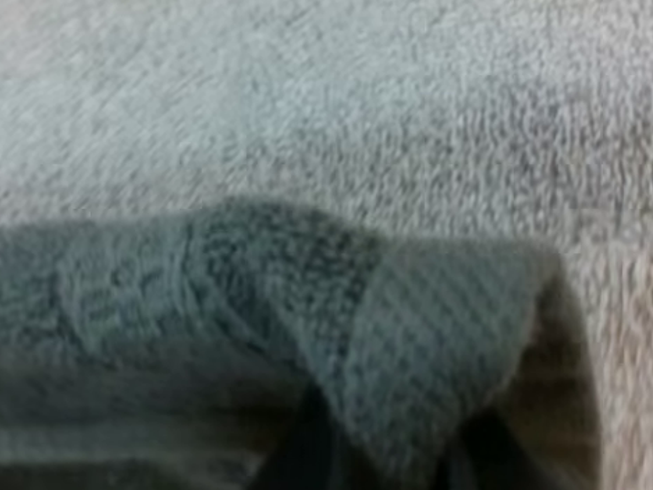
Guess how far point [572, 96] is from the lens. Measure in mm. Answer in JSON.
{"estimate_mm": 178}
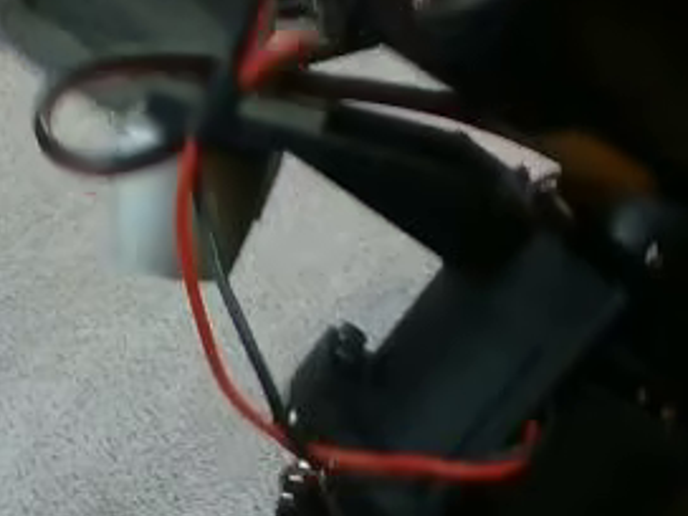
Guess how far point [626, 61] is from the lens. Measure in mm. Answer in JSON.
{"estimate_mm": 191}
